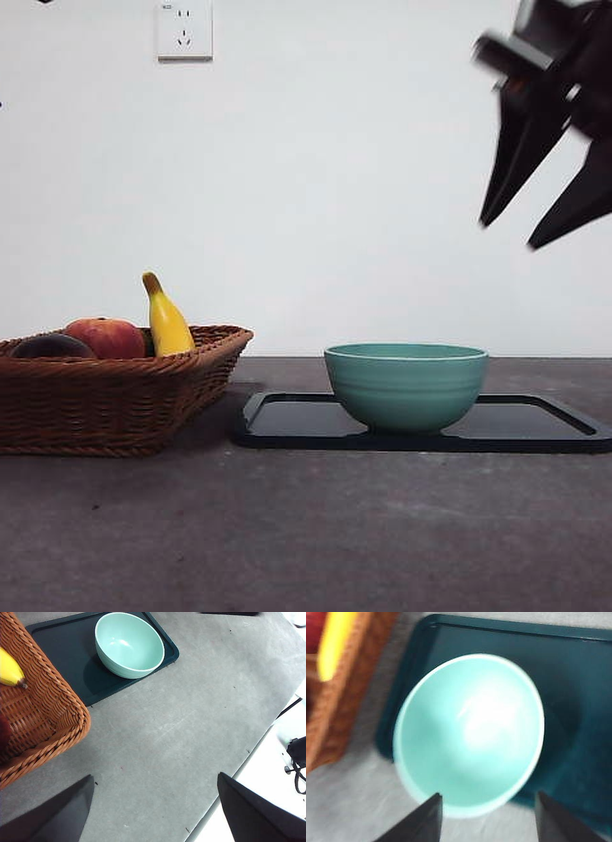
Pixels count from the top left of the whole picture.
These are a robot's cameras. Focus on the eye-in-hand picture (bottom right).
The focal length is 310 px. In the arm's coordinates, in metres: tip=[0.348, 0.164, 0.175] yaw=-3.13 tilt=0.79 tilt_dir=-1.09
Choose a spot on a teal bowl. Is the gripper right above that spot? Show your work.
Teal bowl: at (469, 730)
Spot straight below the gripper: (559, 816)
Error right in the image ~ -0.075 m
Error up in the image ~ 0.076 m
Image right, in the arm's axes = (cos(yaw), sin(yaw)) = (cos(-3.13), sin(-3.13)) = (-1.000, -0.012)
Image up, in the arm's axes = (-sin(yaw), cos(yaw)) = (0.012, -1.000)
Move = error right * image right + error up * image up = -0.075 * (-1.000, -0.012) + 0.076 * (0.012, -1.000) = (0.076, -0.075) m
Target = tip + move = (0.348, 0.164) + (0.076, -0.075) = (0.424, 0.089) m
Distance to move = sqrt(0.076**2 + (-0.075)**2) = 0.107 m
Lined up (within 0.02 m)? 0.107 >= 0.02, so no
